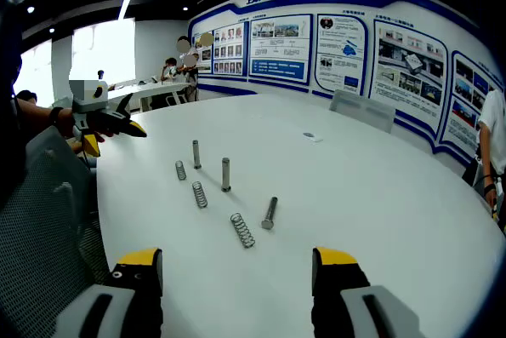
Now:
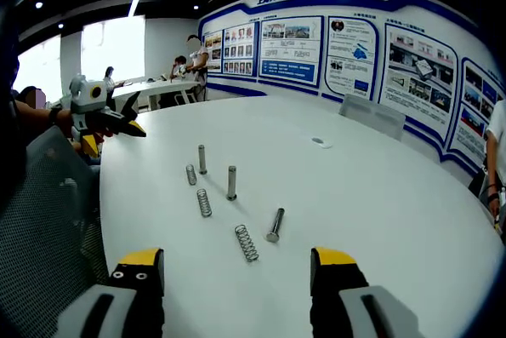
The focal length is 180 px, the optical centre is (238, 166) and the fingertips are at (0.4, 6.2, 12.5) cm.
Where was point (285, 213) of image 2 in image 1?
[279, 202]
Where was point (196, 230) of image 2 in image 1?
[193, 221]
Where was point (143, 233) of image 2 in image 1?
[141, 228]
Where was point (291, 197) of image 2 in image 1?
[284, 188]
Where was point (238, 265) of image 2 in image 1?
[235, 252]
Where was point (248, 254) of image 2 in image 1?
[244, 240]
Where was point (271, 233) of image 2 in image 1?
[266, 220]
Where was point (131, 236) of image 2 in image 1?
[130, 235]
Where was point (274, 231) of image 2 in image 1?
[268, 218]
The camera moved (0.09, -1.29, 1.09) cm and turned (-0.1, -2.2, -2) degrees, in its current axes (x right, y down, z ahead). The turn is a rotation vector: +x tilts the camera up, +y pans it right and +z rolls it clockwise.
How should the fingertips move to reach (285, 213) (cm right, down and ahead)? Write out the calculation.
Match in image 1: (279, 202)
Lens distortion: small
Without the rotation = (279, 202) rotated by (0.1, 2.2, 2) degrees = (285, 204)
Parallax in y = 204 − 213 = -9 px, too small to triangulate
Depth ≈ 26.6 cm
Right of the camera ≈ 7.4 cm
Down from the camera ≈ 7.3 cm
Offset = (right, down, depth) − fingertips = (7.4, 7.3, 26.6) − (0.4, 6.2, 12.5) = (7.0, 1.1, 14.1) cm
Would the fingertips close on that exact spot? no
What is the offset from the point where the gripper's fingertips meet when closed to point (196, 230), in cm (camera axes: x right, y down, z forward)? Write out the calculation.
Match in image 1: (193, 221)
Lens distortion: too large to triangulate
Depth ≈ 23.2 cm
Right of the camera ≈ -5.7 cm
Down from the camera ≈ 8.7 cm
Offset = (right, down, depth) − fingertips = (-5.7, 8.7, 23.2) − (0.4, 6.2, 12.5) = (-6.1, 2.5, 10.7) cm
Would the fingertips close on that exact spot? no
